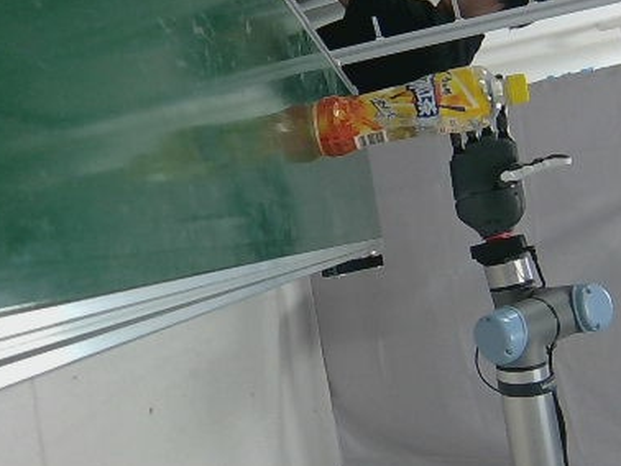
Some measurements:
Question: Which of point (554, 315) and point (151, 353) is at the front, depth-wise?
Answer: Point (151, 353) sits closer.

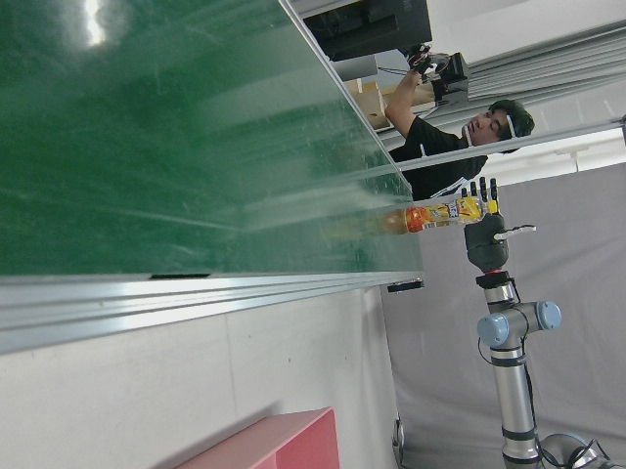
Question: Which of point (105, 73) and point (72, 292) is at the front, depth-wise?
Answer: Point (72, 292) sits closer.

